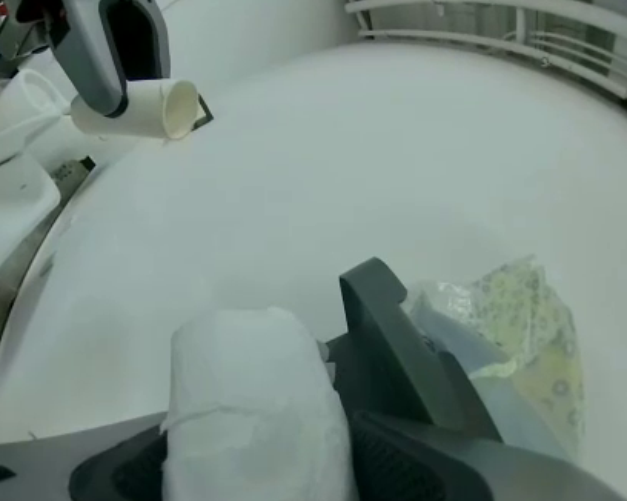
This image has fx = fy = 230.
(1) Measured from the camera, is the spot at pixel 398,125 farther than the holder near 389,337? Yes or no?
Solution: yes
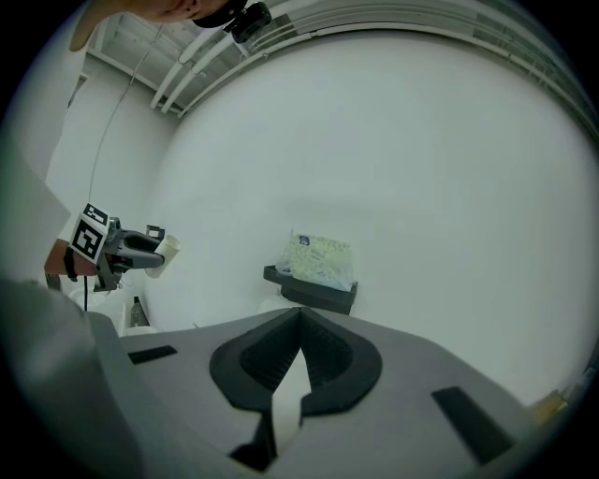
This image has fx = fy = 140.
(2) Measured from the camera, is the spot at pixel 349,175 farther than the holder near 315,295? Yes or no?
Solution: yes
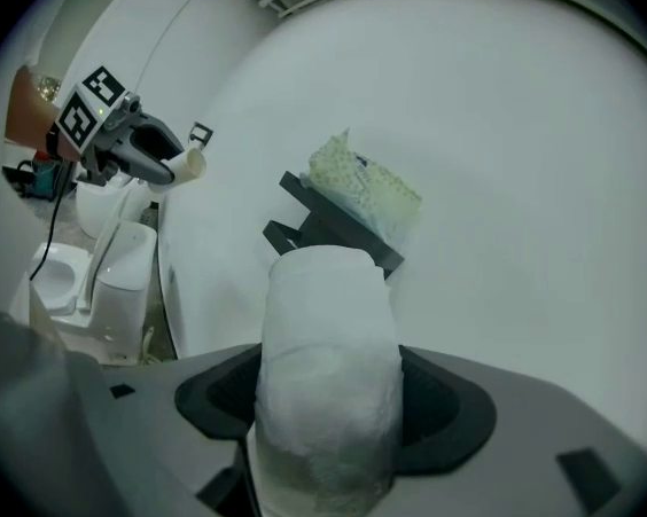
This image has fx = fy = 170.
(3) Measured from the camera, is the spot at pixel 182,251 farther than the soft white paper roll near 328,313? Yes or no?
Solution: yes
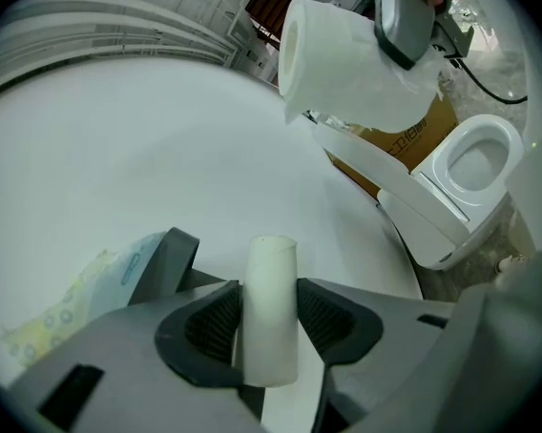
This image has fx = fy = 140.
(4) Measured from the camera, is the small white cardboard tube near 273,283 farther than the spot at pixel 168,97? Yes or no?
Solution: no
